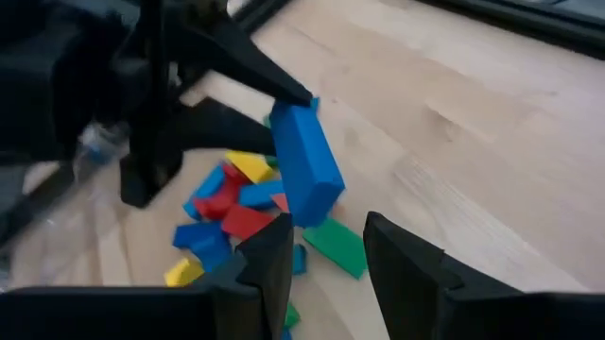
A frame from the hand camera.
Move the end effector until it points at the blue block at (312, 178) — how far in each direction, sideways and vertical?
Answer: Left: 0.3 in, then up: 0.3 in.
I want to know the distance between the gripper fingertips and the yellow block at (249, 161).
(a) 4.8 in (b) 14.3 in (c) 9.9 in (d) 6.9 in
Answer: c
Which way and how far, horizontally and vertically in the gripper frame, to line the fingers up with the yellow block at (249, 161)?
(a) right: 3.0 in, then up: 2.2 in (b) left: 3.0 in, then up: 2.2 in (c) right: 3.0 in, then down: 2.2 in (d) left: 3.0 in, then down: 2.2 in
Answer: d
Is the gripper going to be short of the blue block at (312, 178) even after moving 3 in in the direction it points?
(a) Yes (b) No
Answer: b
